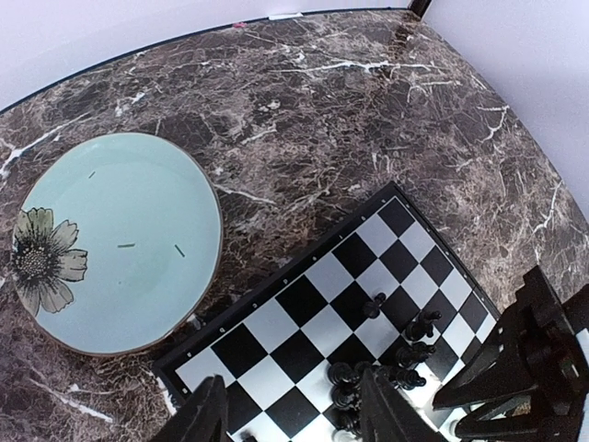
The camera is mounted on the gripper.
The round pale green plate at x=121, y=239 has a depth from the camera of 24.4 centimetres.
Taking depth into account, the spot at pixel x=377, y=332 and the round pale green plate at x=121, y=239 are 23.0 centimetres apart.
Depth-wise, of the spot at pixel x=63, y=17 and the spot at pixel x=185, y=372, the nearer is the spot at pixel x=185, y=372.
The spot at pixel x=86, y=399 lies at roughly 19.3 centimetres from the camera.
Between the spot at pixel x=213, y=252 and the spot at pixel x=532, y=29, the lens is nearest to the spot at pixel x=213, y=252.
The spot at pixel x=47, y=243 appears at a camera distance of 22.6 centimetres.
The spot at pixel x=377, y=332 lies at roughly 24.5 centimetres from the camera.
